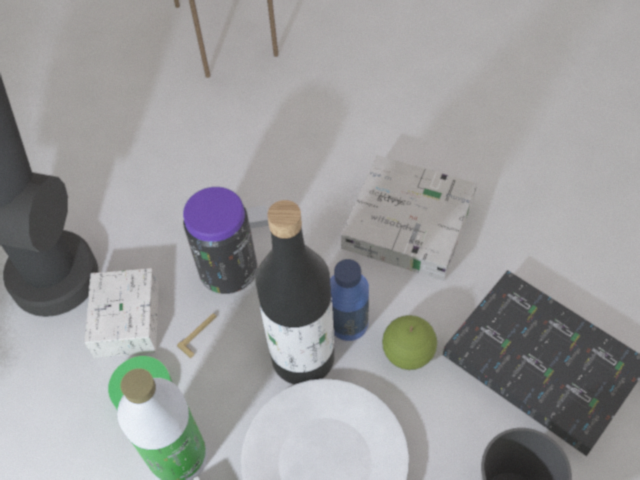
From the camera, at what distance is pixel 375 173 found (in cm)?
109.3

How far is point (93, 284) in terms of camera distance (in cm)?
100.9

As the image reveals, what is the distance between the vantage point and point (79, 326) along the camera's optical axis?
102.7 centimetres

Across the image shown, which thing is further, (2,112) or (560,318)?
(560,318)

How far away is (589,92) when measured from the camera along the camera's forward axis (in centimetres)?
120.1

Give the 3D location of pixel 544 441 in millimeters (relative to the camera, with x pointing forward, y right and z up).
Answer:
(831, 225, -202)

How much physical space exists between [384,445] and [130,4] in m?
0.832

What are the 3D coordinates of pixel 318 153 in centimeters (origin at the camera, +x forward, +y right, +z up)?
(116.0, -0.2, 12.1)

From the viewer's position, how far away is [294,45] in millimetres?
1276

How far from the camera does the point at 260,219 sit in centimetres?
108.6

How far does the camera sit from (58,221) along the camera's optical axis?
3.101 ft

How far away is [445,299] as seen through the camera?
1.027m

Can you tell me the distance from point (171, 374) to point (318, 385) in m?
0.179

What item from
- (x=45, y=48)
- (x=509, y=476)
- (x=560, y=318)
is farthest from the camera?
(x=45, y=48)

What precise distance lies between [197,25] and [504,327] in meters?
0.589

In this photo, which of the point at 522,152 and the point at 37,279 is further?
the point at 522,152

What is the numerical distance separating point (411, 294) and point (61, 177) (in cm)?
51.3
